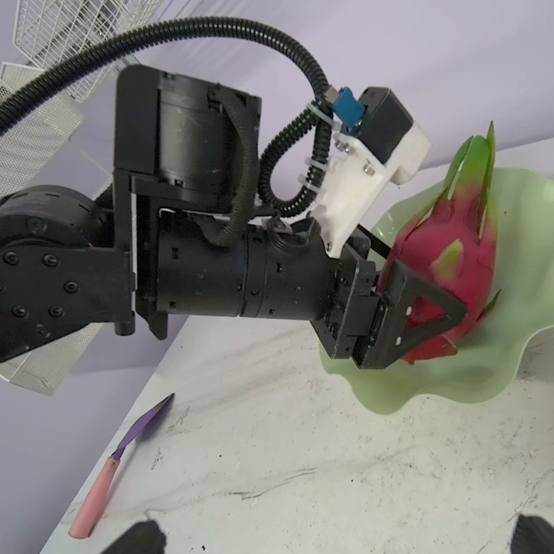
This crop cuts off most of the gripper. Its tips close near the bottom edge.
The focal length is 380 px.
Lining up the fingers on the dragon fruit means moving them 8.5 cm to the right and 1.2 cm up.
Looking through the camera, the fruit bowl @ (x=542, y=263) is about 29.1 cm away.
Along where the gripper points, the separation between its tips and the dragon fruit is 20.5 cm.
